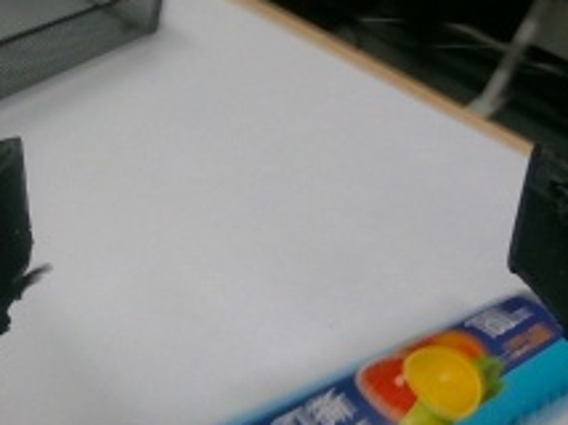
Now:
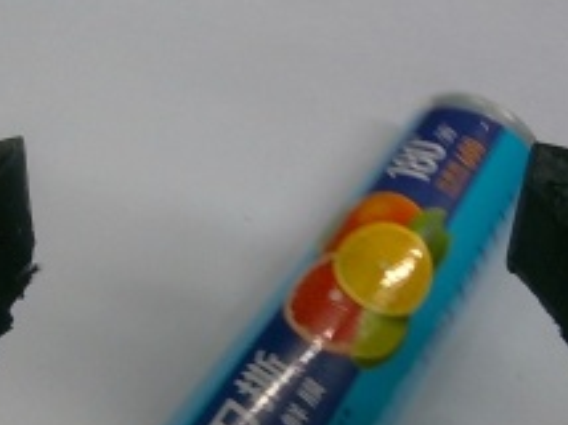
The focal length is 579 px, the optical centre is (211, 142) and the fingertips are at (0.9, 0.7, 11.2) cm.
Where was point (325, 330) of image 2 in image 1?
[383, 399]
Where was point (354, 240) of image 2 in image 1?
[425, 353]
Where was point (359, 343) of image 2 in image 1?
[407, 422]
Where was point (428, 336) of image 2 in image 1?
out of view
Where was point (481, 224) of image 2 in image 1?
[531, 393]
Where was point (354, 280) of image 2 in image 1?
[416, 378]
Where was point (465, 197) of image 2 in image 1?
[523, 363]
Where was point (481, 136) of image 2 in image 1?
[548, 326]
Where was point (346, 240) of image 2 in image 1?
[418, 351]
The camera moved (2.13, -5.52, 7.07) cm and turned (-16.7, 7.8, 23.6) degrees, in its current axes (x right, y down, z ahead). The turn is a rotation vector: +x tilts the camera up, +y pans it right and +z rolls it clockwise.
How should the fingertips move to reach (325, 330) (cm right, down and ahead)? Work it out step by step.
Match in image 1: (383, 399)
Lens distortion: small
Corrected for the turn = (383, 399) rotated by (16.7, -7.8, -23.6) degrees = (340, 150)
Disparity in y = 150 − 330 = -180 px
Pixels from centre = 150 − 142 = 8 px
Depth = (focal length × move down − pixels from centre × move ahead) ÷ disparity = (579 × (-5.52) − 8 × 7.07) ÷ (-180) = (-3196.08 − 56.56) ÷ (-180) = -3252.64 ÷ (-180) = 18.1 cm
Right of the camera = (x − centre x) × depth ÷ focal length = (325 − 211) × 18.1 ÷ 579 = 3.6 cm
Down from the camera = (y − centre y) × depth ÷ focal length = (330 − 142) × 18.1 ÷ 579 = 5.9 cm
Offset = (right, down, depth) − fingertips = (3.6, 5.9, 18.1) − (0.9, 0.7, 11.2) = (2.7, 5.2, 6.9) cm
Between the fingers? no
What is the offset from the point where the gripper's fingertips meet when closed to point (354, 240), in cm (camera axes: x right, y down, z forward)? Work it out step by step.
Match in image 1: (425, 353)
Lens distortion: small
Corrected for the turn = (425, 353) rotated by (16.7, -7.8, -23.6) degrees = (362, 97)
Disparity in y = 97 − 240 = -143 px
Pixels from centre = 97 − 142 = -45 px
Depth = (focal length × move down − pixels from centre × move ahead) ÷ disparity = (579 × (-5.52) − (-45) × 7.07) ÷ (-143) = (-3196.08 − (-318.15)) ÷ (-143) = -2877.93 ÷ (-143) = 20.1 cm
Right of the camera = (x − centre x) × depth ÷ focal length = (354 − 211) × 20.1 ÷ 579 = 5.0 cm
Down from the camera = (y − centre y) × depth ÷ focal length = (240 − 142) × 20.1 ÷ 579 = 3.4 cm
Offset = (right, down, depth) − fingertips = (5.0, 3.4, 20.1) − (0.9, 0.7, 11.2) = (4.1, 2.7, 8.9) cm
Between the fingers? no
